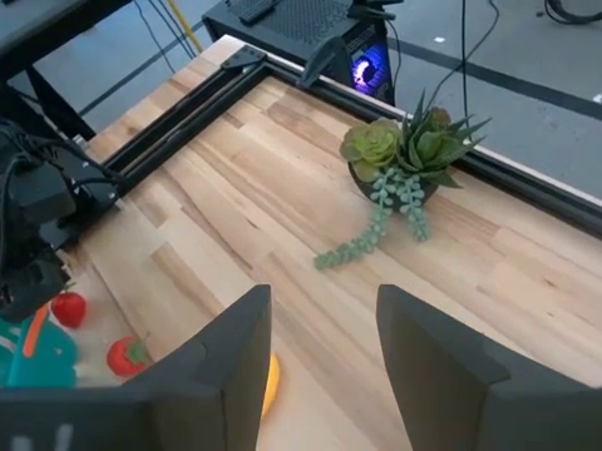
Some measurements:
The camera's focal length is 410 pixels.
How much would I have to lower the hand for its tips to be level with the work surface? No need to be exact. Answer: About 11 inches
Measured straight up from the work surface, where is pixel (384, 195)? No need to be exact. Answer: About 2 inches
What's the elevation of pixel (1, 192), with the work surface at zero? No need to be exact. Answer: About 7 inches
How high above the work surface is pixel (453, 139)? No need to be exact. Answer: About 4 inches
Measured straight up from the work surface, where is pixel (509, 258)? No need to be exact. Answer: About 0 inches
